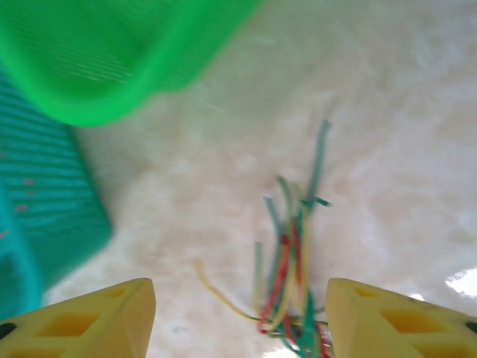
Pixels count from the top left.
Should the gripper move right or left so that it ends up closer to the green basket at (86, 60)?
left
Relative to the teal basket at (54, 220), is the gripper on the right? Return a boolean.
true
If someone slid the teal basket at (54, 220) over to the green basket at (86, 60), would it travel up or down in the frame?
up
